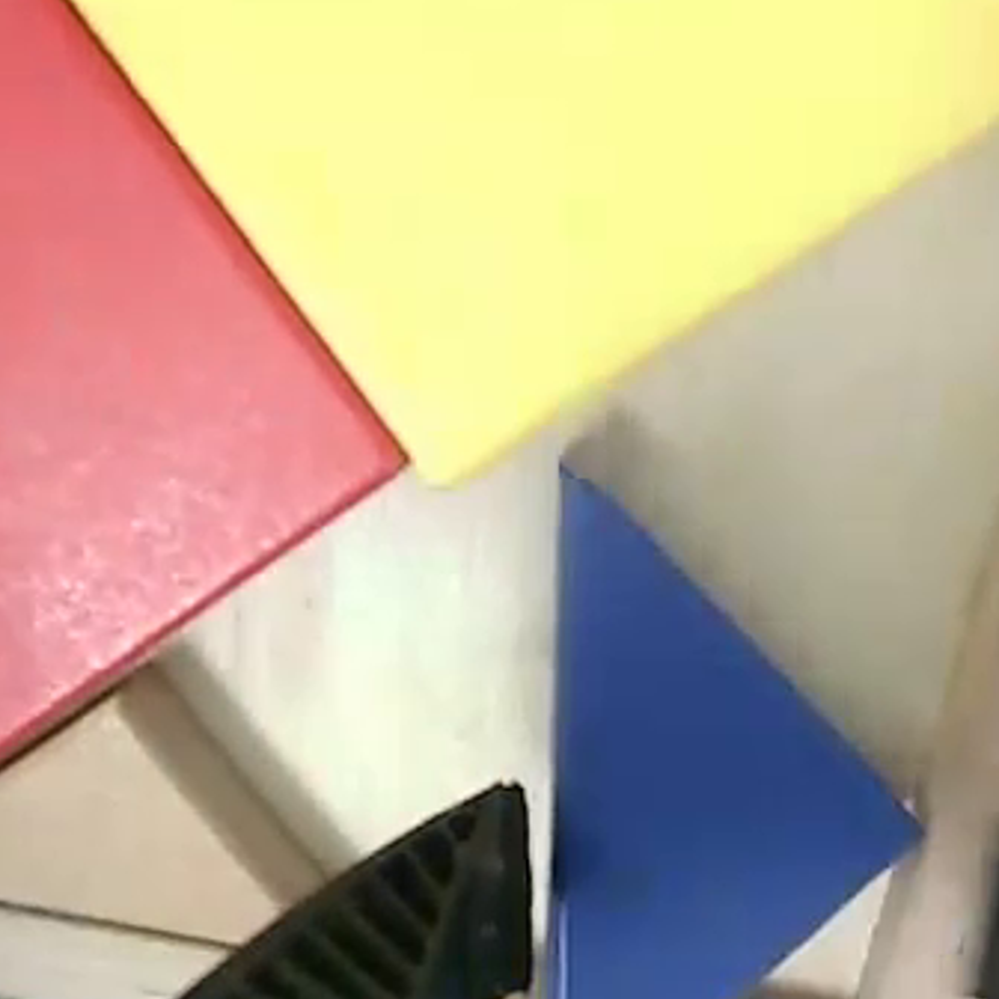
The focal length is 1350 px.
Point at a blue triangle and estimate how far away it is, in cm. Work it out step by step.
Pixel: (721, 822)
Edge pixels: (558, 810), (917, 820)
Size in pixels = √((917 − 558)² + (820 − 810)²) = 359 px
Physical size ≈ 3.4 cm
Depth = focal length × physical size ÷ size in pixels = 1350 × 3.4 ÷ 359 = 12.8 cm
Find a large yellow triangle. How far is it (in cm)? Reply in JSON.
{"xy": [509, 138], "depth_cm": 10.7}
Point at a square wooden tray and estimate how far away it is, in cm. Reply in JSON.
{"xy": [102, 872], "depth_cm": 13.5}
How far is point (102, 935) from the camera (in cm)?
13.8
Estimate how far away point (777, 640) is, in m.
0.130
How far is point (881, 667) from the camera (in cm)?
12.9
